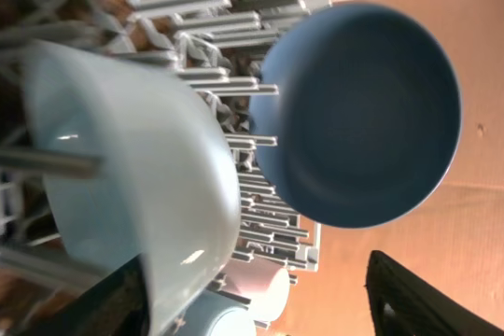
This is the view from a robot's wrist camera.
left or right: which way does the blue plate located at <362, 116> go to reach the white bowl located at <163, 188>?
Left
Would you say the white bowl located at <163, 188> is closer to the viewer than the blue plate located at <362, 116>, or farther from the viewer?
Closer
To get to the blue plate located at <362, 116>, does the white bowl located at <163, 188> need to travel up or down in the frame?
Up
